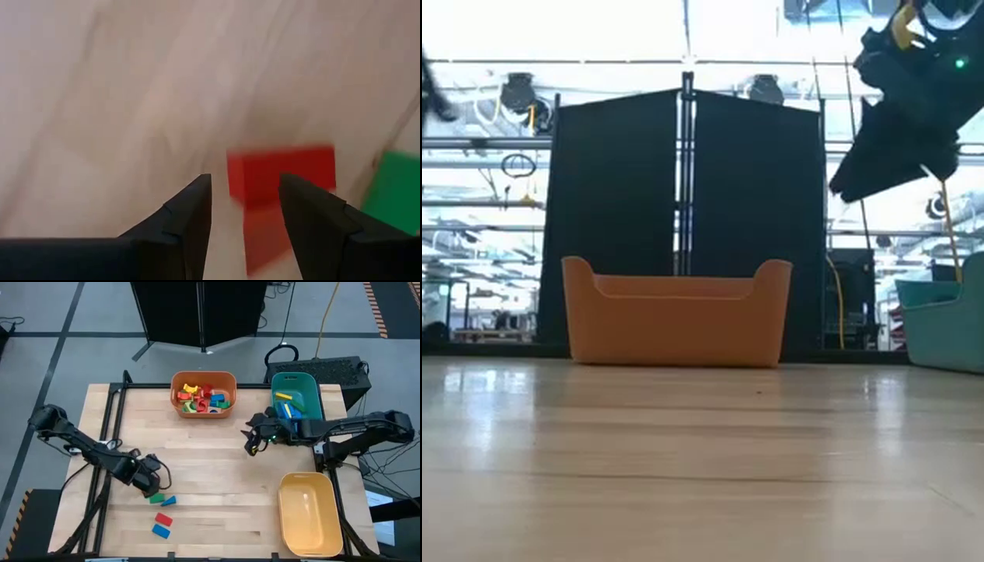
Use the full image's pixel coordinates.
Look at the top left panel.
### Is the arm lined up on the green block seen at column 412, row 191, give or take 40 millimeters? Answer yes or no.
No

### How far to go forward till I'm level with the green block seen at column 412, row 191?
2.1 centimeters

